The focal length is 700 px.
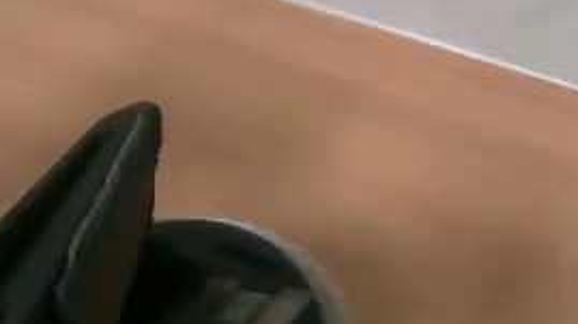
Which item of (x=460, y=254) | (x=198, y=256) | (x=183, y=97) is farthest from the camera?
(x=183, y=97)

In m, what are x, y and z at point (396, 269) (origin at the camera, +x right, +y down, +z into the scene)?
(0.079, 0.078, 0.514)

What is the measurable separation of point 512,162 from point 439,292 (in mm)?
148

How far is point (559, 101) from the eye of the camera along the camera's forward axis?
0.63 metres

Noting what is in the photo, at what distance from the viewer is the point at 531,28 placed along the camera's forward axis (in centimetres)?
62.5

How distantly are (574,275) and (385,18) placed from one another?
1.130 feet

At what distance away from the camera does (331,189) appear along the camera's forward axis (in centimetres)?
57.6

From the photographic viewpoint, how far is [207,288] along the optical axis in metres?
0.29

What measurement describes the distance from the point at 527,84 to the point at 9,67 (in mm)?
515

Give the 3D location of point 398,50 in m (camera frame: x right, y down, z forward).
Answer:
(0.112, -0.115, 0.706)

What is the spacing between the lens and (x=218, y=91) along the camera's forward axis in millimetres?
683

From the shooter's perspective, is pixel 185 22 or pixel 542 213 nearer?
pixel 542 213

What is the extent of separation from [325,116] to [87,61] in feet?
0.86

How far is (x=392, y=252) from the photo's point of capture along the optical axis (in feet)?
1.72

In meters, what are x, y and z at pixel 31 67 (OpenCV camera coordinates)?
(-0.256, -0.096, 0.736)

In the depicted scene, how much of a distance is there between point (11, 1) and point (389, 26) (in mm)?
436

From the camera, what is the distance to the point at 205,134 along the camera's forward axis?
64.1cm

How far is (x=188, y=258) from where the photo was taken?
0.30m

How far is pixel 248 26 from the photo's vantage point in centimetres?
75.8

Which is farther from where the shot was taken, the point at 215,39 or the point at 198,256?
the point at 215,39

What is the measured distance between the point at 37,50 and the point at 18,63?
0.03 meters

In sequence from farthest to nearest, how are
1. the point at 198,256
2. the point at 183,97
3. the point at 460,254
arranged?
the point at 183,97 → the point at 460,254 → the point at 198,256
